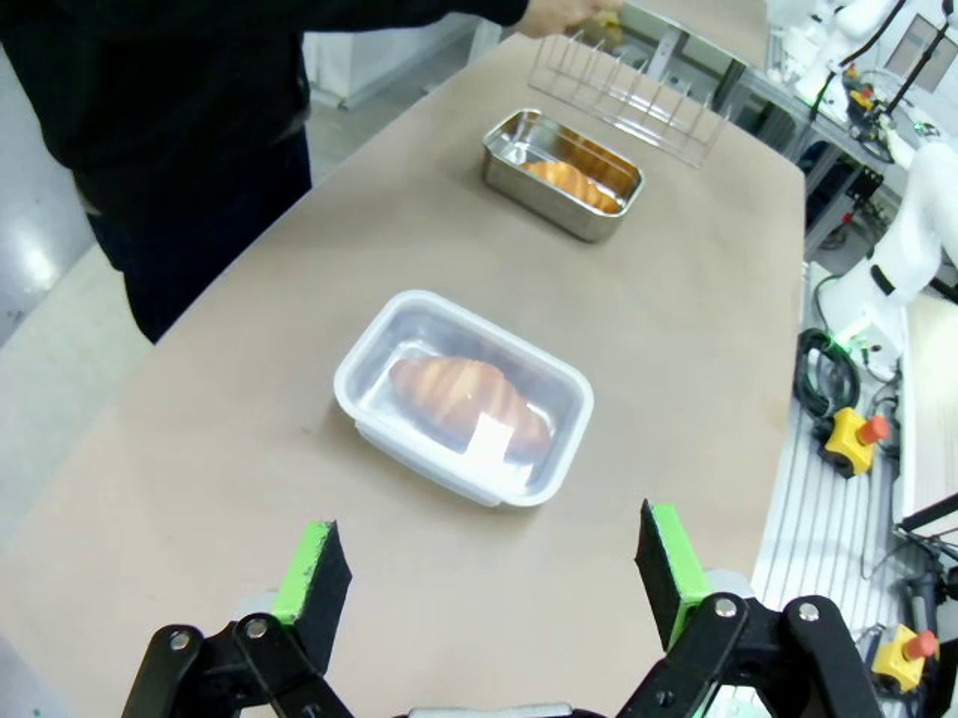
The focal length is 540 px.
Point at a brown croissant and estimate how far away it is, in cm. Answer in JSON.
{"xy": [563, 175], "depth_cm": 61.9}
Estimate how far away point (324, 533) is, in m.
0.127
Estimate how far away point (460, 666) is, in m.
0.372
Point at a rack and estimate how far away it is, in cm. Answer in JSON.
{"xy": [577, 74], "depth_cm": 82.6}
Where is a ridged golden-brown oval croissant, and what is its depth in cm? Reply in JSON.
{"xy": [451, 389], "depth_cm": 44.2}
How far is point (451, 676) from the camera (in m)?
0.366
